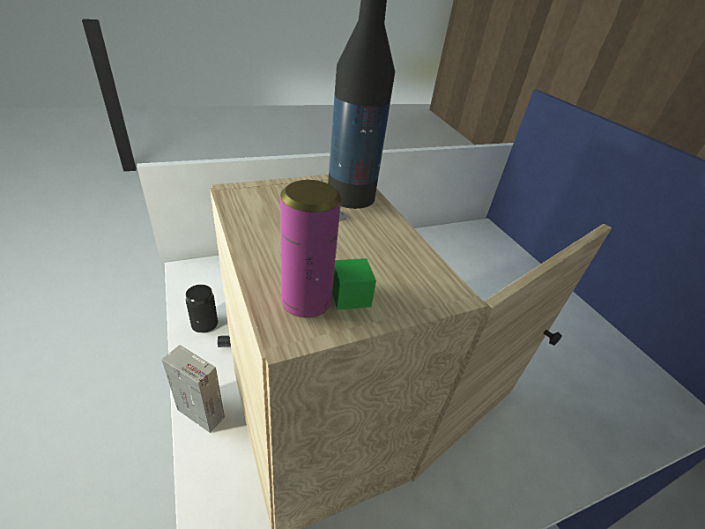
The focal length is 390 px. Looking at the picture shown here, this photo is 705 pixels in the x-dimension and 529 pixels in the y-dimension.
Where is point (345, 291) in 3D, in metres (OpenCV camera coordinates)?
(-0.008, 0.028, 0.403)

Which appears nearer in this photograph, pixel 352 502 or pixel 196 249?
pixel 352 502

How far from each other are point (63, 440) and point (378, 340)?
169.7 cm

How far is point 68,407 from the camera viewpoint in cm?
161.0

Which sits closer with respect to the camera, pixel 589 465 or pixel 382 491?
pixel 382 491

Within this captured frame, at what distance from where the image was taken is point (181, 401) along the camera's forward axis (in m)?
0.75

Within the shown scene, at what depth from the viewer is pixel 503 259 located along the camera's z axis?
1.34 metres

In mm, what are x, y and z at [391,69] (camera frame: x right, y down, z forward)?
(49, -244, 489)

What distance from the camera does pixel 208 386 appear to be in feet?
2.28

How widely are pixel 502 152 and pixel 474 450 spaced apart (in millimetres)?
1010

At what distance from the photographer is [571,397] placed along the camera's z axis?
0.92 meters

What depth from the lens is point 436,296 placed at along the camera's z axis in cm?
45.3

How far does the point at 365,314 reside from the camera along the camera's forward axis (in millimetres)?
419

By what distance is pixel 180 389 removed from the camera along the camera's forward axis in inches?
28.46

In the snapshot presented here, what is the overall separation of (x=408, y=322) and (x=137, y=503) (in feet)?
4.83

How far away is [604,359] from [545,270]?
0.69m

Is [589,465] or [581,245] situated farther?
[589,465]
